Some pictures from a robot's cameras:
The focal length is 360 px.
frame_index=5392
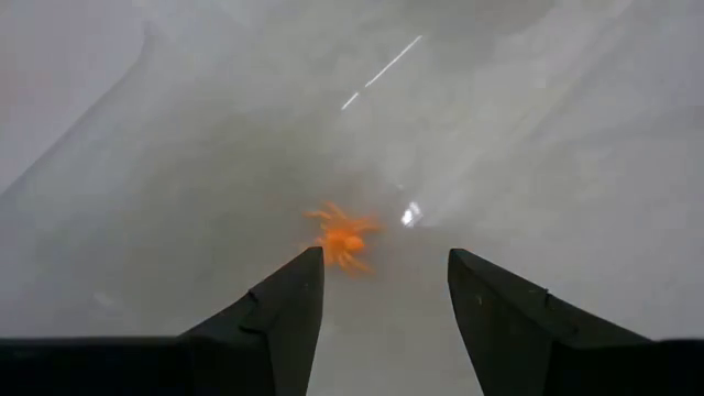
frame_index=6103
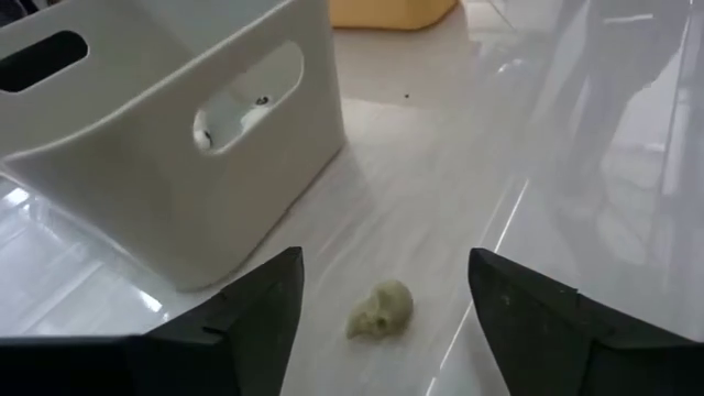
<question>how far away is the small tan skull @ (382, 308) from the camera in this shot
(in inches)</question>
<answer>Around 4.7 in.</answer>
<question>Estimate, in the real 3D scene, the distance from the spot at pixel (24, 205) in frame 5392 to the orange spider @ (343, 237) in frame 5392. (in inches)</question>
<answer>Around 4.9 in.</answer>
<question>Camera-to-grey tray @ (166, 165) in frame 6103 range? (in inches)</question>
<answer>Around 4.2 in.</answer>
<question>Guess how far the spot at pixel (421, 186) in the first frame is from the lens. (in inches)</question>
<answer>Around 6.0 in.</answer>
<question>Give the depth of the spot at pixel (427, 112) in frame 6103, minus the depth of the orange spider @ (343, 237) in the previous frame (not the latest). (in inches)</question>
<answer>2.2 in.</answer>
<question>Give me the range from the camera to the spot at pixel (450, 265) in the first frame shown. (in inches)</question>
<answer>Around 4.1 in.</answer>
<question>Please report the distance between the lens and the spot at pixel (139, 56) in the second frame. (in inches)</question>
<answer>Around 10.0 in.</answer>
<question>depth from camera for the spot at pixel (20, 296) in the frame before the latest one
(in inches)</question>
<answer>Around 5.3 in.</answer>
